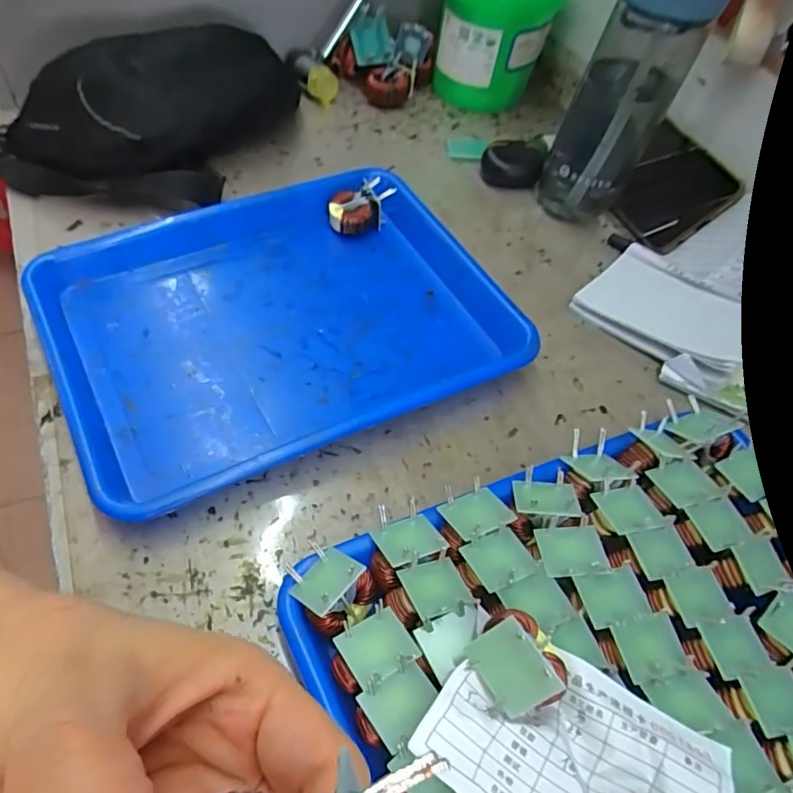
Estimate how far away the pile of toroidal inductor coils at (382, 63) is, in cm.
58.4
